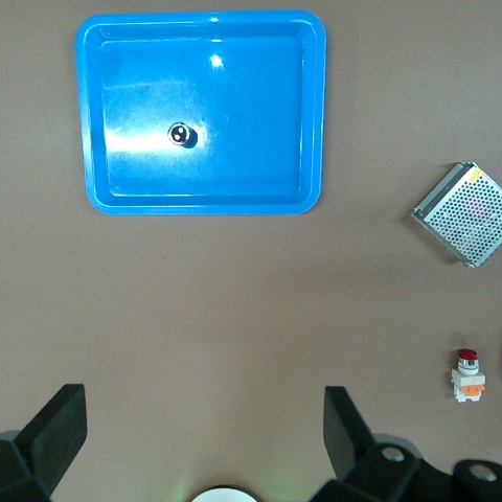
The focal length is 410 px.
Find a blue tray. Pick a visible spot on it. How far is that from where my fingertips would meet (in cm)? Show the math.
Where the fingertips would meet: pixel (204, 408), depth ≈ 16.4 cm
Blue tray: pixel (202, 104), depth ≈ 57.4 cm
Forward = object depth − fingertip depth = 57.4 − 16.4 = 41.0 cm
Right of the fingertips ≈ -2.9 cm
Down from the fingertips ≈ -27.7 cm
Straight-line distance = √(forward² + right² + down²) = √(41.0² + (-2.9)² + (-27.7)²) = 49.6 cm
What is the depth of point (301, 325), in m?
0.640
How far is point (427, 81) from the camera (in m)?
0.558
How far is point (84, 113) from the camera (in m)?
0.555
